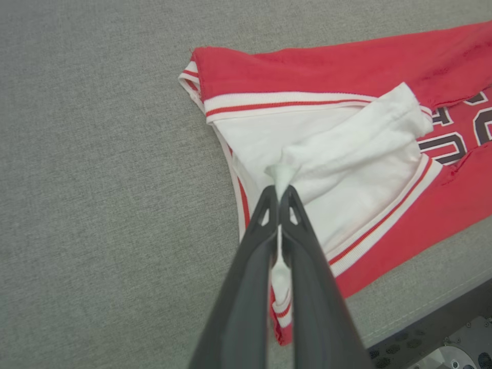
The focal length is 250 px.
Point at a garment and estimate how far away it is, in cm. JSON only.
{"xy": [408, 151], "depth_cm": 18.4}
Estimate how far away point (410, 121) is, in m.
0.183
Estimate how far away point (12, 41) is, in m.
0.180
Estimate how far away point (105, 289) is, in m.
0.148
